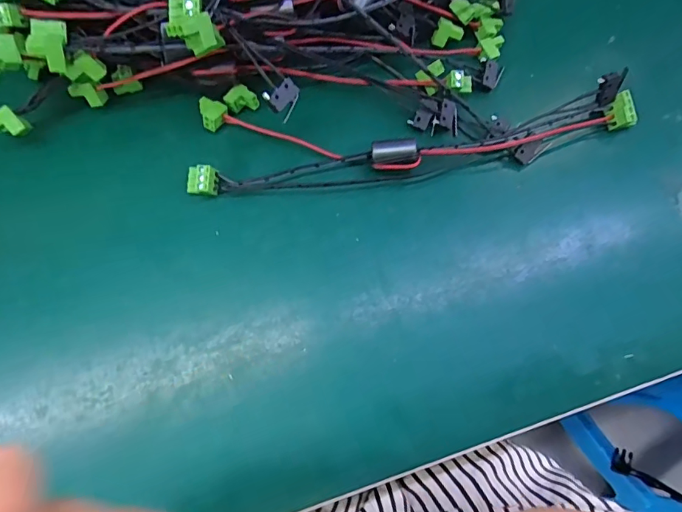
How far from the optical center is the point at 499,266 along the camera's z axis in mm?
296

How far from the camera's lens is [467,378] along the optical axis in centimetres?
27.7

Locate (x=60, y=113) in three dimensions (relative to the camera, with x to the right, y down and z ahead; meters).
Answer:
(-0.182, -0.093, 0.311)

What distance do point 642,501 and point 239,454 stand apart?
0.93 meters

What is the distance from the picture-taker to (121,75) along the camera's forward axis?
0.31 meters

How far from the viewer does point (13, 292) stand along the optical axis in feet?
0.93

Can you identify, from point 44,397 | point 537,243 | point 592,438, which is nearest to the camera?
point 44,397

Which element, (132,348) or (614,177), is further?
(614,177)

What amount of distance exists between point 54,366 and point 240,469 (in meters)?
0.12

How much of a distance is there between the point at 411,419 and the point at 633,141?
239 millimetres

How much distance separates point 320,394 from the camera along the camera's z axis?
0.27m

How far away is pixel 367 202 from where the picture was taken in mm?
306

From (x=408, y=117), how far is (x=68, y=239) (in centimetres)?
22.6

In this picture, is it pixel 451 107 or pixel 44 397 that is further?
pixel 451 107

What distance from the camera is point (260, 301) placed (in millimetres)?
283

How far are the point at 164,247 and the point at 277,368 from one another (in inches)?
3.95

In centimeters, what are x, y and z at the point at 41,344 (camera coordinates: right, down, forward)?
(-17.2, 5.1, 27.5)

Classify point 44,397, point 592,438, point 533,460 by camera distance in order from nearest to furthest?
point 44,397, point 533,460, point 592,438

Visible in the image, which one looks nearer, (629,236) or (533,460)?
(629,236)

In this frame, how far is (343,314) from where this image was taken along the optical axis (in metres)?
0.28

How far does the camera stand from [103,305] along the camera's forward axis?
0.28 meters

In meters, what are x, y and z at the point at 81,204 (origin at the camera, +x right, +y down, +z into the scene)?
(-0.161, -0.032, 0.298)

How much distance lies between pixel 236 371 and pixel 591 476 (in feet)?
3.34
